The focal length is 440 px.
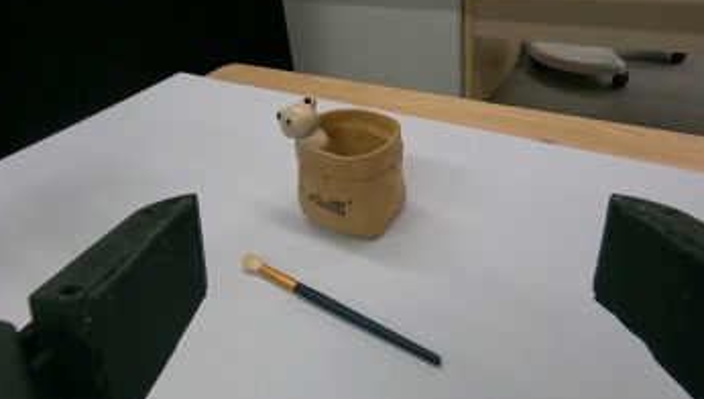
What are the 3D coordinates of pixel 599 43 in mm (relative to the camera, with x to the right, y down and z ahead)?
(725, -457, 1264)

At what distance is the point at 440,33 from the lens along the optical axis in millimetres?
1495

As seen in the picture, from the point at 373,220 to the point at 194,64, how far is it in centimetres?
146.4

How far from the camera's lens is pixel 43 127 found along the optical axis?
3.991ft

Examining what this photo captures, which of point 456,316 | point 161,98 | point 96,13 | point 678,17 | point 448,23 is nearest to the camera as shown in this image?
point 456,316

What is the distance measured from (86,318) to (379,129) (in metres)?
0.29

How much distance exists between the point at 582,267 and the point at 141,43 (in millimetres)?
1477

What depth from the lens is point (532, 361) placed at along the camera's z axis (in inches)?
9.51

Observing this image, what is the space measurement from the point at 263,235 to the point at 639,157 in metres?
0.34

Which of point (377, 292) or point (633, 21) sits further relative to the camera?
point (633, 21)

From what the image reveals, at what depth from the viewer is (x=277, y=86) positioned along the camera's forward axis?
643mm

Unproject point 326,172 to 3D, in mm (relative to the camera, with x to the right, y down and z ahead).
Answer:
(-17, -19, 302)

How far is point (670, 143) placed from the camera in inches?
15.99

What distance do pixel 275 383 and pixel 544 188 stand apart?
251mm

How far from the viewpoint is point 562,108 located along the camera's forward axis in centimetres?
161.1

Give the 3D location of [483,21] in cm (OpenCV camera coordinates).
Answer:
(42.8, -58.1, 141.3)

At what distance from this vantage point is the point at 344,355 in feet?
0.86

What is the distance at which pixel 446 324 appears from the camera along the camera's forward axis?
267 millimetres

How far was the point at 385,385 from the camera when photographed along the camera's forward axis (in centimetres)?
24.3

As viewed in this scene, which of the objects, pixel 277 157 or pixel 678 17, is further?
pixel 678 17

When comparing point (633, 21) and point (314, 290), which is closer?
point (314, 290)

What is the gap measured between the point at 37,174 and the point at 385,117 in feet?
1.33

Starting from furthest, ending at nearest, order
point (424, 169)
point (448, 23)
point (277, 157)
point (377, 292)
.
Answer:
point (448, 23)
point (277, 157)
point (424, 169)
point (377, 292)
